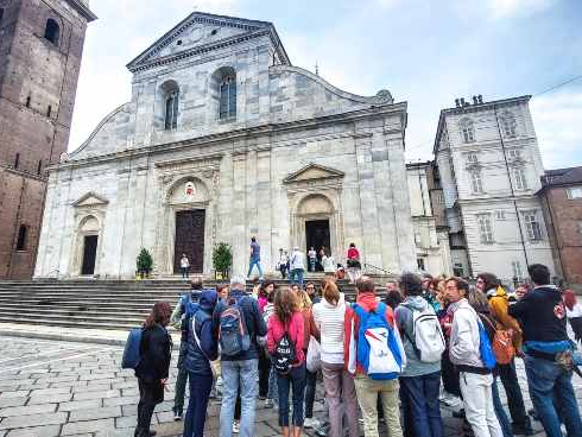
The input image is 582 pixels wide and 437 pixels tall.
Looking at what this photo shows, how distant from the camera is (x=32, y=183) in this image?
23.5 meters

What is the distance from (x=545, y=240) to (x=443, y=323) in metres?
32.2

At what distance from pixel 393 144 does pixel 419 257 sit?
13.6m

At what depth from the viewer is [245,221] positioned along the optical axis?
16663 mm

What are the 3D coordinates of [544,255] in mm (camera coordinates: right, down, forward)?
(19736, 2763, 30914)

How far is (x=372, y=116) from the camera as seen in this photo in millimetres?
15906

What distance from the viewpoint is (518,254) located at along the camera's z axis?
3113 cm

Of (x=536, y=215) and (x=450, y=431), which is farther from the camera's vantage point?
(x=536, y=215)

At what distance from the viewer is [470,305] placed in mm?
3871

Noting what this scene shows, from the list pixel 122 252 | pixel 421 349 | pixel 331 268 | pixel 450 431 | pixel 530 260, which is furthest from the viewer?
pixel 530 260

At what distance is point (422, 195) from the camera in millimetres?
29570

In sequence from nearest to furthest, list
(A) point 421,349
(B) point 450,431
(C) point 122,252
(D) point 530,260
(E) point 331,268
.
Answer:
1. (A) point 421,349
2. (B) point 450,431
3. (E) point 331,268
4. (C) point 122,252
5. (D) point 530,260

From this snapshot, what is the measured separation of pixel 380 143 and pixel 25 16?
88.6 feet

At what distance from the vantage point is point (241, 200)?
55.6ft

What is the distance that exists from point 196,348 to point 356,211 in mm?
12717

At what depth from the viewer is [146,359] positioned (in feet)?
12.2

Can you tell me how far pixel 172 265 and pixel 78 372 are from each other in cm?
1185

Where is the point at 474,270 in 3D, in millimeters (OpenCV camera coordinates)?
(14723, 4047, 31413)

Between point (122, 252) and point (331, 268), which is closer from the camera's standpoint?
point (331, 268)

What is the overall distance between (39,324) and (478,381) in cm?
1313

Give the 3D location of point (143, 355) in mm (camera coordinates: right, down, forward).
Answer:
(-1585, 1441, 3723)

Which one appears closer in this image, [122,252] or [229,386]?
[229,386]

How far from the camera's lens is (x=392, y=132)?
15.6 metres
